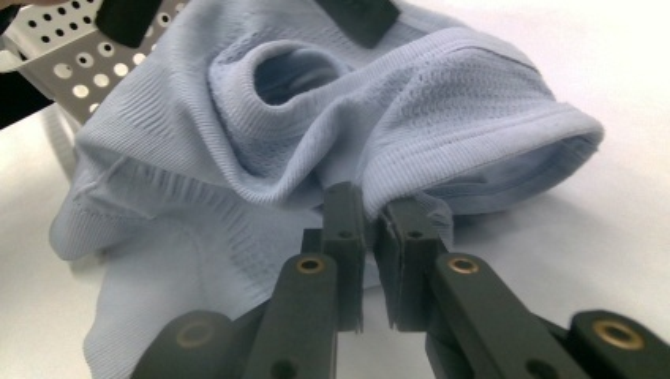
1. Between the spot at (647, 255) and the spot at (541, 62), which is at greater depth? Tell me briefly.
My answer is the spot at (541, 62).
2. how much farther is the spot at (60, 117) compared to the spot at (209, 150)
Give it in inches. Tell me briefly.
The spot at (60, 117) sits 8.9 inches further back.
3. which one closer to camera, the spot at (86, 202) or the spot at (329, 161)? Tell me briefly.
It's the spot at (329, 161).
4. What distance is the spot at (610, 234) from the camera at, in inches? Tell me briefly.
About 5.6 inches from the camera.
